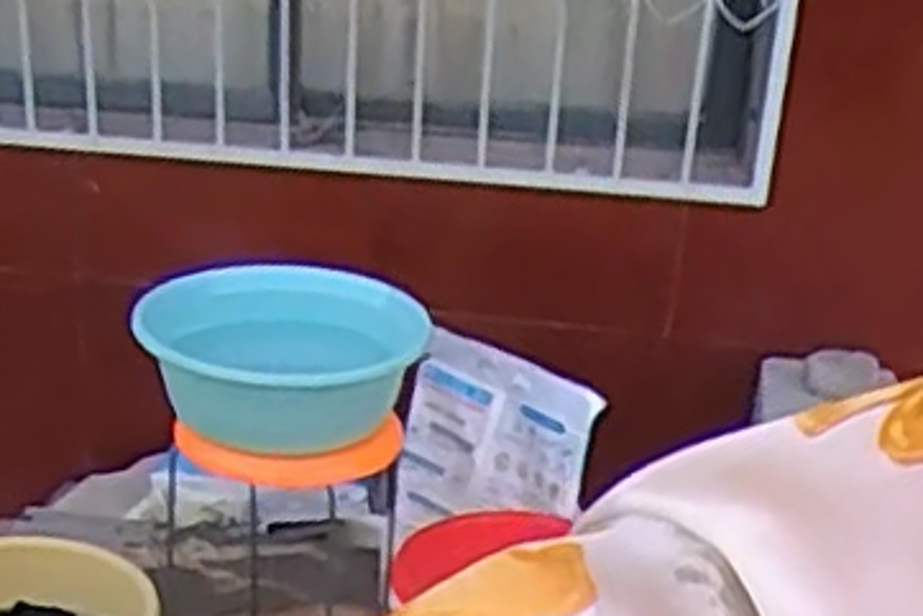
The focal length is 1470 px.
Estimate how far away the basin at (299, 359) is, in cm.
179.0
